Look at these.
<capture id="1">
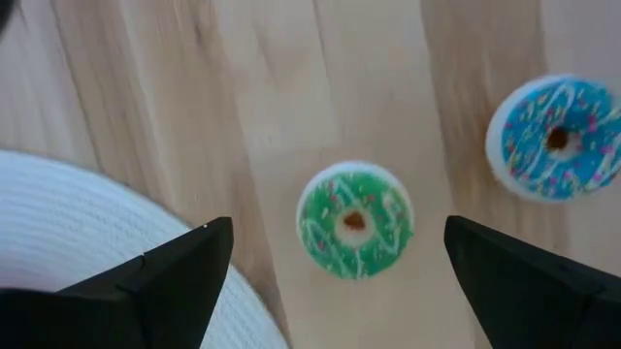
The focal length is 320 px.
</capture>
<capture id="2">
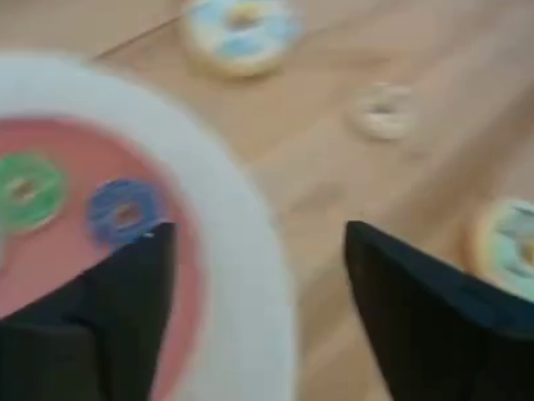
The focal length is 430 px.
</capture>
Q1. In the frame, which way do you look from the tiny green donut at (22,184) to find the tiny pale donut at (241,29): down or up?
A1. up

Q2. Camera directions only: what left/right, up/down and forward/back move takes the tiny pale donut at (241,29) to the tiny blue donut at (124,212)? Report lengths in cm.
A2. left: 7.3 centimeters, down: 13.1 centimeters, back: 5.9 centimeters

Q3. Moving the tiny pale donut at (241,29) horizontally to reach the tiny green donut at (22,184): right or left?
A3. left

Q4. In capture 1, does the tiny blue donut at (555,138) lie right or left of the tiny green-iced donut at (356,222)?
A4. right

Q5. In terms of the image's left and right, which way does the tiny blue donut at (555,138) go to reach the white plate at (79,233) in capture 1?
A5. left

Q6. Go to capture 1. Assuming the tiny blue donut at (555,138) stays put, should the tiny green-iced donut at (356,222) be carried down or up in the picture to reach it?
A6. up

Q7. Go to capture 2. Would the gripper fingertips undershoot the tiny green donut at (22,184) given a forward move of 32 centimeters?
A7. no

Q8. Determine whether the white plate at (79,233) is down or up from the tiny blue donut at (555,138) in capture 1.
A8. down

